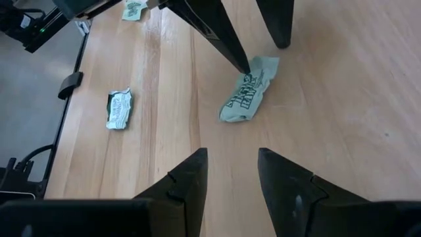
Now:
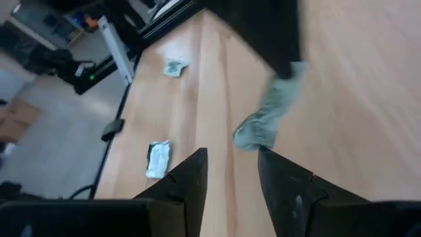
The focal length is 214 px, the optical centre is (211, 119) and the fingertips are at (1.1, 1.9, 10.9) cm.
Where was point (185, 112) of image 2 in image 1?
[147, 59]
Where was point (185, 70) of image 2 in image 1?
[146, 11]
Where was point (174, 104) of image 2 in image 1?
[135, 51]
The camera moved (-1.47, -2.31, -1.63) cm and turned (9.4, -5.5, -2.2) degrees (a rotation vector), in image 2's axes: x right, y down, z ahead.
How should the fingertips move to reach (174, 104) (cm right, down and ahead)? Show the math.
In image 1: (135, 51)
Lens distortion: small
Without the rotation = (135, 51) rotated by (-9.4, 5.5, 2.2) degrees = (162, 87)
Parallax in y = 87 − 104 = -17 px
Pixels from centre = 87 − 119 = -32 px
Depth = (focal length × move down − pixels from centre × move ahead) / parallax = (214 × (-2.31) − (-32) × (-1.63)) / (-17) = (-494.34 − 52.16) / (-17) = -546.5 / (-17) = 32.1 cm
Right of the camera = (x − centre x) × depth / focal length = (174 − 211) × 32.1 / 214 = -5.5 cm
Down from the camera = (y − centre y) × depth / focal length = (104 − 119) × 32.1 / 214 = -2.2 cm
From the fingertips = (right, down, depth) − fingertips = (-5.5, -2.2, 32.1) − (1.1, 1.9, 10.9) = (-6.6, -4.1, 21.2) cm
Would closing now pinch that exact spot? no
